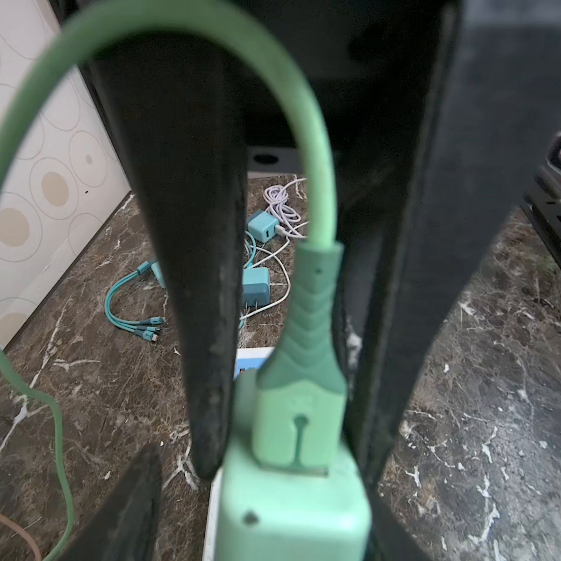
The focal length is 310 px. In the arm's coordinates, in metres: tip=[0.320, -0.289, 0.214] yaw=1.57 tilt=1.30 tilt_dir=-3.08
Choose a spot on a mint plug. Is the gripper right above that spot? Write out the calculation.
Mint plug: at (293, 515)
Spot straight below the gripper: (242, 457)
Gap right in the image ≈ 0.017 m
Gap up in the image ≈ -0.022 m
Image right, in the arm's axes = (cos(yaw), sin(yaw)) = (cos(1.57), sin(1.57)) = (0.001, 1.000)
Image up, in the arm's axes = (-sin(yaw), cos(yaw)) = (-1.000, 0.001)
Move = gap right × image right + gap up × image up = 0.017 × (0.001, 1.000) + (-0.022) × (-1.000, 0.001) = (0.022, 0.017) m
New position = tip + move = (0.320, -0.289) + (0.022, 0.017) = (0.342, -0.272) m
Distance to move = √(0.022² + 0.017²) = 0.028 m
Lined up (within 0.02 m)? 0.028 ≥ 0.02, so no
